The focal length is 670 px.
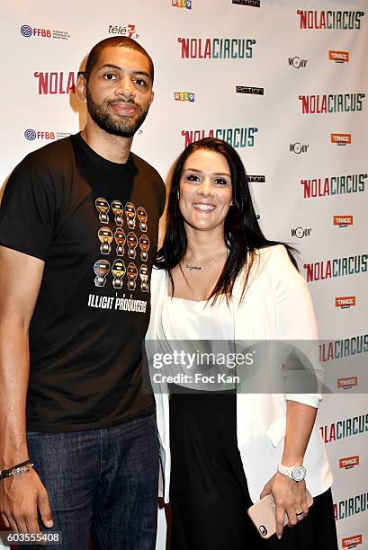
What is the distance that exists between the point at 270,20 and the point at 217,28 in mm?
258

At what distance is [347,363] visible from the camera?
3.12 metres

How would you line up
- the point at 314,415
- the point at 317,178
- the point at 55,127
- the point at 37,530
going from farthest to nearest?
1. the point at 317,178
2. the point at 55,127
3. the point at 314,415
4. the point at 37,530

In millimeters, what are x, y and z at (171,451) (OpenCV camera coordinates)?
(-38, 529, 2012)

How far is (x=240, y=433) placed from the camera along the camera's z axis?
74.9 inches

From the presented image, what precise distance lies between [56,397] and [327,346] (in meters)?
1.66

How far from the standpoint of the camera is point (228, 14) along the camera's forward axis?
2.79 meters

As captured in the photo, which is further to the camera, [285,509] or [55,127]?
[55,127]

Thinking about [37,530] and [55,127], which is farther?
[55,127]

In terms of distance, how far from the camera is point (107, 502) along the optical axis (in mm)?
1898

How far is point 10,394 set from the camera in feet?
5.41

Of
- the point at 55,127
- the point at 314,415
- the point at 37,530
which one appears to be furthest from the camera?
the point at 55,127

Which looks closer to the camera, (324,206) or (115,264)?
(115,264)

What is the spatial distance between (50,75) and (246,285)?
1138 millimetres

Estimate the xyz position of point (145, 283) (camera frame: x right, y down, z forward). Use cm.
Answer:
(-11, 2, 191)

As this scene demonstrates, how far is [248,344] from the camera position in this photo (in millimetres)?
1956

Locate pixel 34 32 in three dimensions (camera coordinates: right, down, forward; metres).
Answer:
(-0.54, -0.88, 2.45)

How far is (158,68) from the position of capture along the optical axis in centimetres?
268

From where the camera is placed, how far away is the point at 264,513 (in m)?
1.89

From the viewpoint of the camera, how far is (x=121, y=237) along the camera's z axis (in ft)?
5.98

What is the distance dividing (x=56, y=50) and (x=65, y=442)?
1482 millimetres

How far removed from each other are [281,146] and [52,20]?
1.07 m

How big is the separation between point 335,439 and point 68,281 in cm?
182
